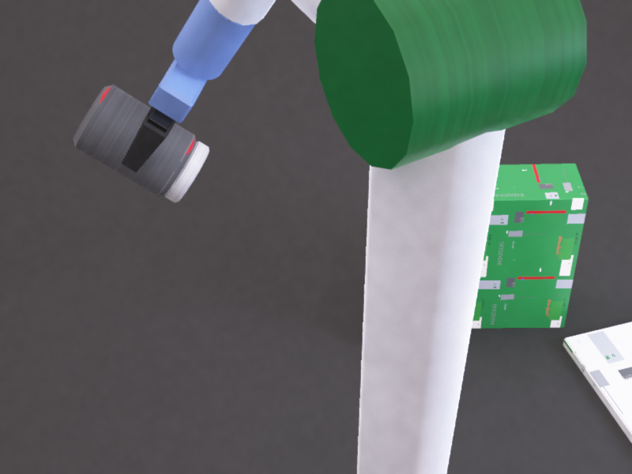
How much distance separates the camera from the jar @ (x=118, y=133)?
approx. 32.0 inches
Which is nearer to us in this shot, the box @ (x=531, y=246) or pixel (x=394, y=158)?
pixel (x=394, y=158)
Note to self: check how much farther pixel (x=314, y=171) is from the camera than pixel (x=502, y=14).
approx. 33.3 inches
